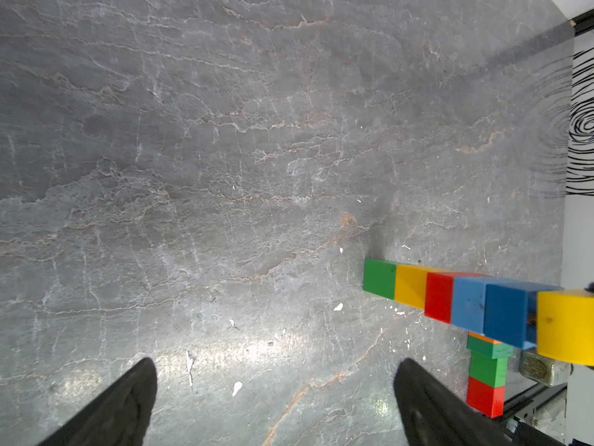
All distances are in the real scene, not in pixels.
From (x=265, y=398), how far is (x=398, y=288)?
0.148m

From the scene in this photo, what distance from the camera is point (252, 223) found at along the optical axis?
0.666ft

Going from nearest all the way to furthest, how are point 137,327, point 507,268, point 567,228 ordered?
point 137,327
point 507,268
point 567,228

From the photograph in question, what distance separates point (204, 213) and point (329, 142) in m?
0.135

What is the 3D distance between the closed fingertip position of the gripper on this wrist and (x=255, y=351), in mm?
125

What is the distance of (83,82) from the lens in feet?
0.468

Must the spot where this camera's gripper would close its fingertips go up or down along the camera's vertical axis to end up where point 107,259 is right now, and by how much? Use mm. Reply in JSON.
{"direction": "up", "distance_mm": 30}

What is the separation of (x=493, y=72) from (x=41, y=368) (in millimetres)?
611

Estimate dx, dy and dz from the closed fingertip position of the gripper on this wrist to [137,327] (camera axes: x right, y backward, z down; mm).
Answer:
(-101, -65, 15)

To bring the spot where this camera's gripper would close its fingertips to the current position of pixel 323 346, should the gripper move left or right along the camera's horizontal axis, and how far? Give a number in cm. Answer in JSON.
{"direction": "right", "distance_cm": 3.3}

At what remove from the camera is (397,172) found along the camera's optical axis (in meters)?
0.299

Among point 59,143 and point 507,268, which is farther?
point 507,268

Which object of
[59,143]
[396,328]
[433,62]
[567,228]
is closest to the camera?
[59,143]

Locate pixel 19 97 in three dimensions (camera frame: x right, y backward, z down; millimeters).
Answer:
(-155, -127, -66)

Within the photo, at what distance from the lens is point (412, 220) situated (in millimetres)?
315

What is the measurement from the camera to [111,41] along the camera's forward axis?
15.0 cm

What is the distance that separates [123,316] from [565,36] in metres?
0.898

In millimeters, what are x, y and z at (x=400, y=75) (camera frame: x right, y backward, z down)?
(117, -299, -159)

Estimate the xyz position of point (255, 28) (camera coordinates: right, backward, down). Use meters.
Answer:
(-0.034, -0.202, -0.149)

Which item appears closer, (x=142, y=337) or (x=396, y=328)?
(x=142, y=337)

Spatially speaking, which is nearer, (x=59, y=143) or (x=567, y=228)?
(x=59, y=143)

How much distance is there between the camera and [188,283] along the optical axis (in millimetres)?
177

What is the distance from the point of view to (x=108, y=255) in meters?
0.150

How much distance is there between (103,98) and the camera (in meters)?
0.148

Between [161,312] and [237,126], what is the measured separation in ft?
0.467

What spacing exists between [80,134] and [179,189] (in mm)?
64

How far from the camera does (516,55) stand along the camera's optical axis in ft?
1.494
